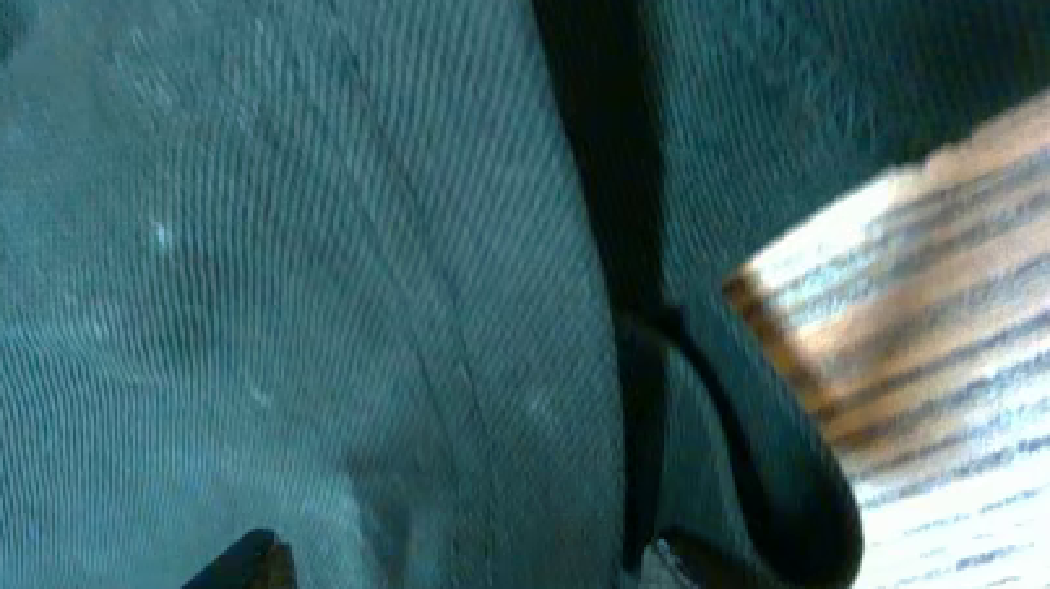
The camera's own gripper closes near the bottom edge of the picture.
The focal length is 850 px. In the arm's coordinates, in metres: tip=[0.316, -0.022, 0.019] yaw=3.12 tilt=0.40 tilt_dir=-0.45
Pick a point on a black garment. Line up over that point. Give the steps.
Black garment: pixel (230, 142)
Going straight down, the gripper lands at: (512, 501)
Gap right in the image ≈ -0.033 m
Gap up in the image ≈ 0.047 m
Image right, in the arm's axes = (cos(yaw), sin(yaw)) = (cos(3.12), sin(3.12)) = (-1.000, 0.022)
Image up, in the arm's axes = (-sin(yaw), cos(yaw)) = (-0.022, -1.000)
Move = gap right × image right + gap up × image up = -0.033 × (-1.000, 0.022) + 0.047 × (-0.022, -1.000) = (0.032, -0.048) m
Goal = tip + move = (0.316, -0.022) + (0.032, -0.048) = (0.348, -0.070) m
Length of the move = √(0.032² + (-0.048)²) = 0.058 m
Lined up to begin with (within 0.02 m)? 0.058 ≥ 0.02, so no
